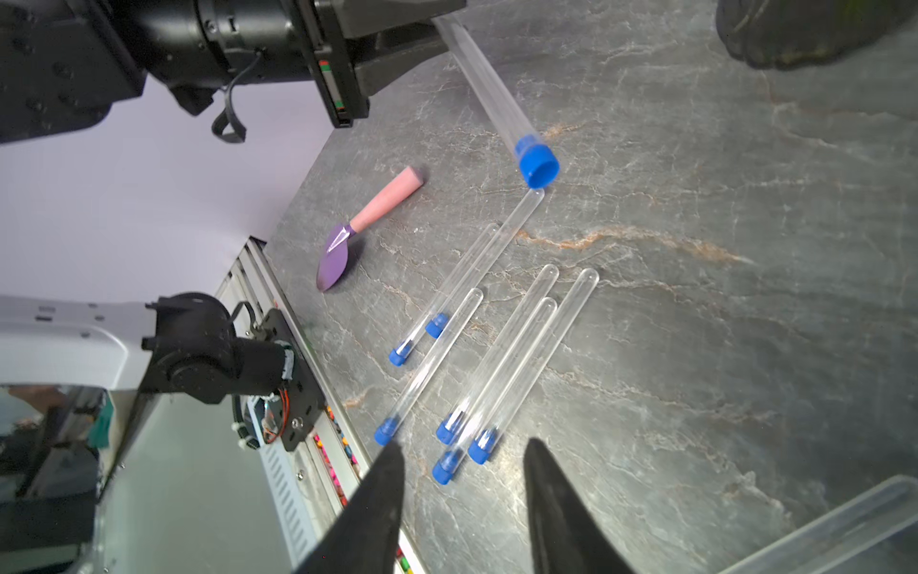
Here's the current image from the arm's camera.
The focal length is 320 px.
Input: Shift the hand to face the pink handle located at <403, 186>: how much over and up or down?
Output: left 7.1 cm, up 1.1 cm
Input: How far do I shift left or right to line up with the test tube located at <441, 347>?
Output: left 2.0 cm
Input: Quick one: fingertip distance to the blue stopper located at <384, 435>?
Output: 22.6 cm
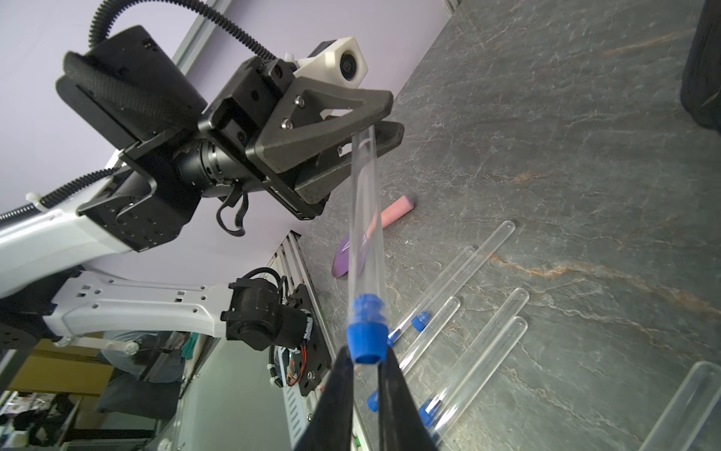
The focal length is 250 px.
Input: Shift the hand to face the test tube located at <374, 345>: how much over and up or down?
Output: right 0.3 cm, up 1.6 cm
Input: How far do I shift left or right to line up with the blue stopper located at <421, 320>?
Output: right 7.0 cm
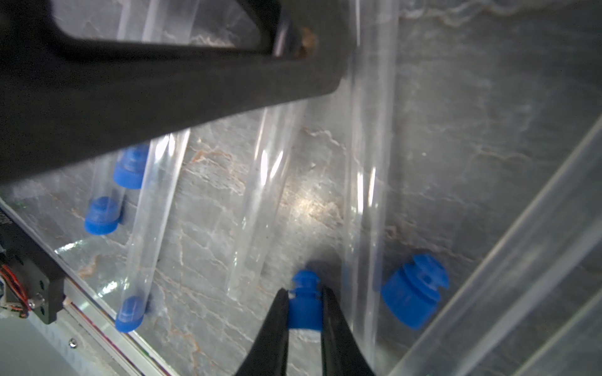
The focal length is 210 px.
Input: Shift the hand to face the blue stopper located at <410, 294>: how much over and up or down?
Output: right 3.7 cm, up 2.3 cm
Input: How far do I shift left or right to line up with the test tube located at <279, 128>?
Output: left 1.0 cm
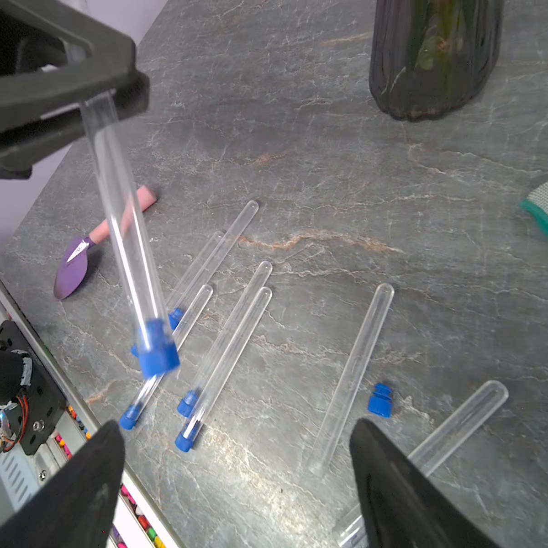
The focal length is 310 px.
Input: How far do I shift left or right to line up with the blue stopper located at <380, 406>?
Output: right 10.7 cm
